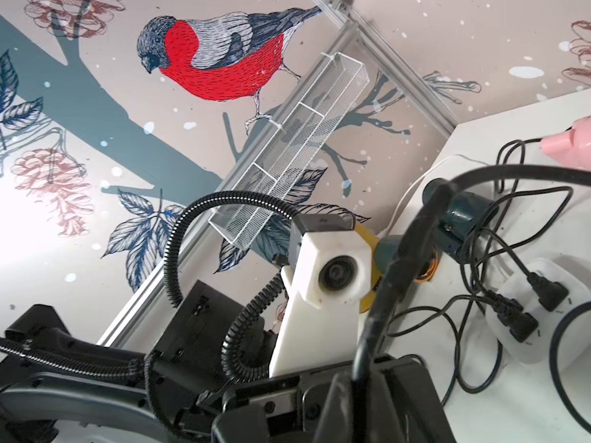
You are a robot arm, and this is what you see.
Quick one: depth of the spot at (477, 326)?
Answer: 39.1 centimeters
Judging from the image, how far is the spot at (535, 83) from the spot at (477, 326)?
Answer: 44.8 centimeters
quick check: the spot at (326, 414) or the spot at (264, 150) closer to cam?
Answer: the spot at (326, 414)
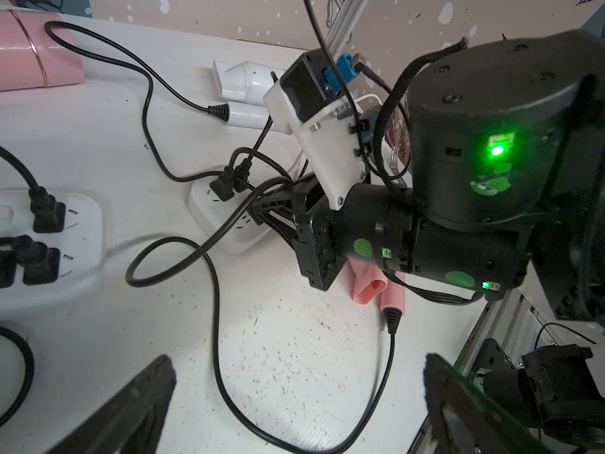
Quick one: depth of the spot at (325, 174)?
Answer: 17.5 centimeters
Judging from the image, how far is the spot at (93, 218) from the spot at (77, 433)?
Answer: 22.5 centimeters
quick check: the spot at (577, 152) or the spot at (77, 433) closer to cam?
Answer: the spot at (77, 433)
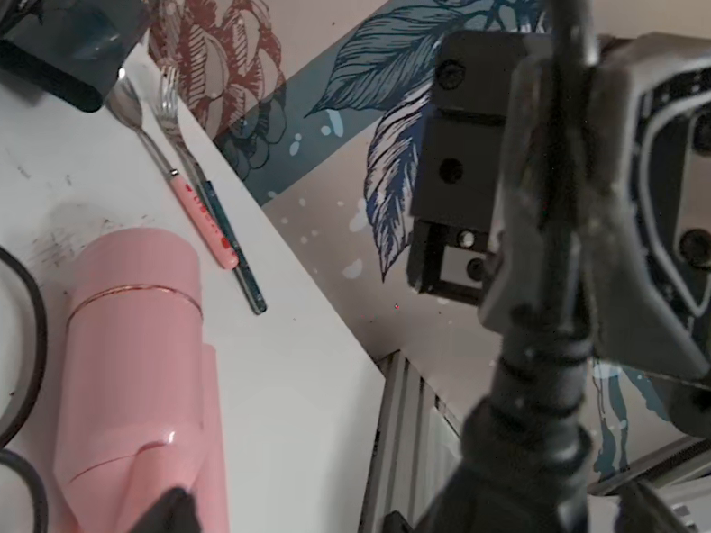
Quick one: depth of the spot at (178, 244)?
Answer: 35.5 centimeters
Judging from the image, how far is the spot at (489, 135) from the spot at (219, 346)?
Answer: 34.2 centimeters
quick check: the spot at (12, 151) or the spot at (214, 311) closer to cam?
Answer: the spot at (12, 151)
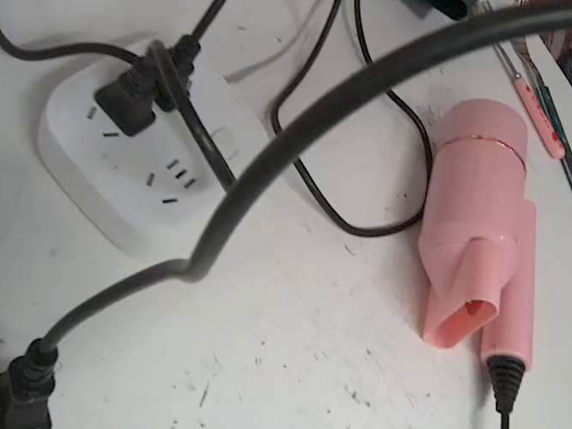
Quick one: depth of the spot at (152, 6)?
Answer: 37.1 centimeters
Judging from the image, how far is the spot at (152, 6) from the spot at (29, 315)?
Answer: 19.0 centimeters
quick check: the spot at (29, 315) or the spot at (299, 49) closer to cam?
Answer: the spot at (29, 315)
